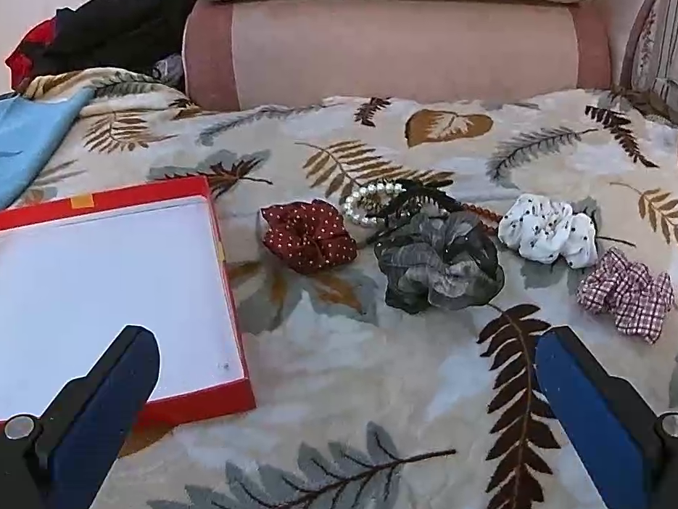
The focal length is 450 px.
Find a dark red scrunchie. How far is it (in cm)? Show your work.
Pixel: (307, 234)
Endpoints: (262, 245), (348, 231)
Size in pixels = sqrt((348 - 262)^2 + (245 - 231)^2) = 87 px
Physical size: about 7.0 cm
Distance from the camera = focal length * physical size / size in pixels = 450 * 7.0 / 87 = 36.2 cm
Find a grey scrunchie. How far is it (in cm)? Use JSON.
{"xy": [440, 270], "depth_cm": 28.4}
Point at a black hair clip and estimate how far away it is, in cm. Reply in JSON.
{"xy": [418, 197], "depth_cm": 41.2}
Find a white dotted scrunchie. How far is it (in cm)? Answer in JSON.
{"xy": [547, 228], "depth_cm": 36.2}
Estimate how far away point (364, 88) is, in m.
0.73
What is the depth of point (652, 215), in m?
0.40
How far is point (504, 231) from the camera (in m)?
0.38
